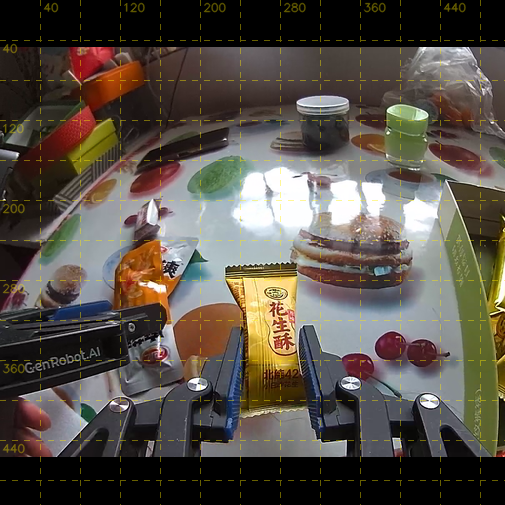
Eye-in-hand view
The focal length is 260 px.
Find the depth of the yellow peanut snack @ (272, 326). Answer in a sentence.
The estimated depth of the yellow peanut snack @ (272, 326) from the camera is 112 millimetres.
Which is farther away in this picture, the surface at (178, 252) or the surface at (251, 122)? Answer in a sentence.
Of the surface at (178, 252) and the surface at (251, 122), the camera is farther from the surface at (251, 122).
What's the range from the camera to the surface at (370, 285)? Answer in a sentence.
The surface at (370, 285) sits 162 millimetres from the camera.
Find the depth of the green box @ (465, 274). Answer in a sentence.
The camera is separated from the green box @ (465, 274) by 124 millimetres.
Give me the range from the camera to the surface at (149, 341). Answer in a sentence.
From the viewpoint of this photo, the surface at (149, 341) is 158 millimetres away.
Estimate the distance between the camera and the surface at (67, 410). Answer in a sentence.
The z-distance from the camera to the surface at (67, 410) is 136 millimetres.
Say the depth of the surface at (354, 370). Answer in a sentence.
The surface at (354, 370) sits 127 millimetres from the camera.
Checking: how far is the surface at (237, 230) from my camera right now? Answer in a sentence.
The depth of the surface at (237, 230) is 232 millimetres.
